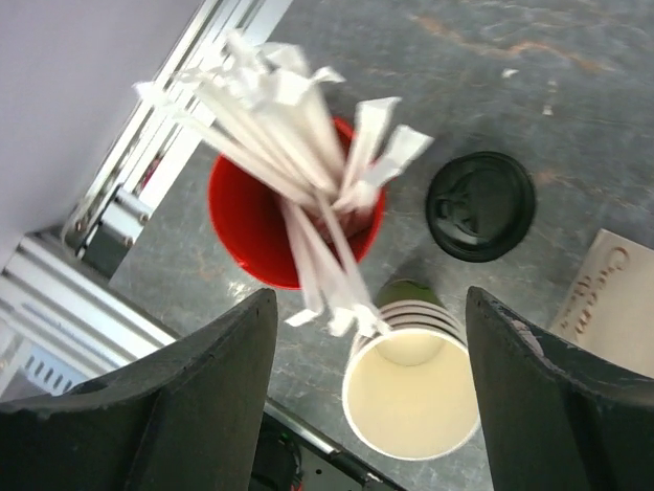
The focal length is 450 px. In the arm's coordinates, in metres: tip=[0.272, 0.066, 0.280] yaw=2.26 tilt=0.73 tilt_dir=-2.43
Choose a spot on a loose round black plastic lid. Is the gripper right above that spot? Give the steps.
Loose round black plastic lid: at (479, 205)
Spot straight below the gripper: (376, 237)
Error right in the picture ~ 0.086 m
Error up in the picture ~ 0.010 m
Picture right, in the arm's axes = (cos(yaw), sin(yaw)) = (cos(2.26), sin(2.26)) = (-0.636, 0.772)
Picture up, in the arm's axes = (-sin(yaw), cos(yaw)) = (-0.772, -0.636)
Move = error right * picture right + error up * picture up = 0.086 * (-0.636, 0.772) + 0.010 * (-0.772, -0.636) = (-0.062, 0.060) m
New position = tip + move = (0.272, 0.066) + (-0.062, 0.060) = (0.210, 0.126) m
Distance to move = sqrt((-0.062)**2 + 0.060**2) = 0.086 m
Lined up (within 0.02 m)? 0.086 >= 0.02, so no
